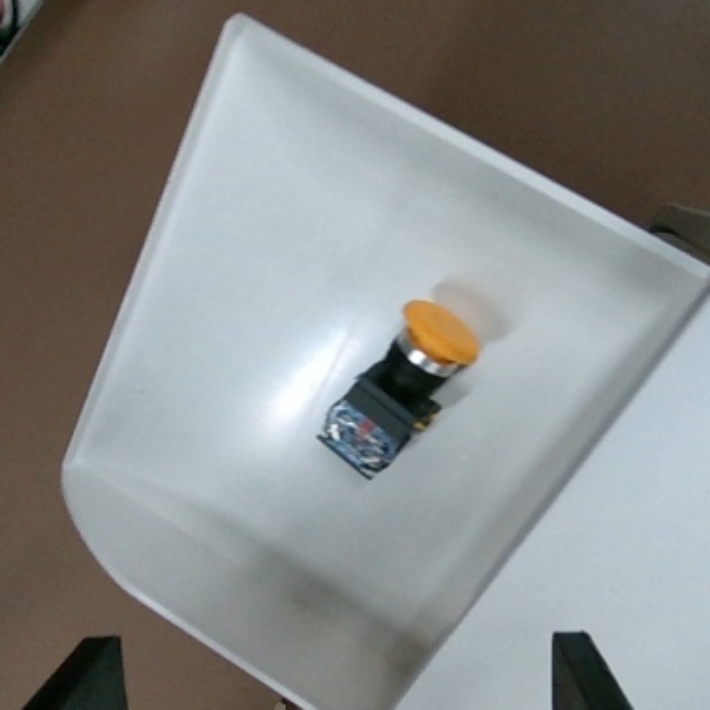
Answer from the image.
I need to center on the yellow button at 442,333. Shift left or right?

right

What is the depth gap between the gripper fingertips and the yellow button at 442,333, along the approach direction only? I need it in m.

0.154m

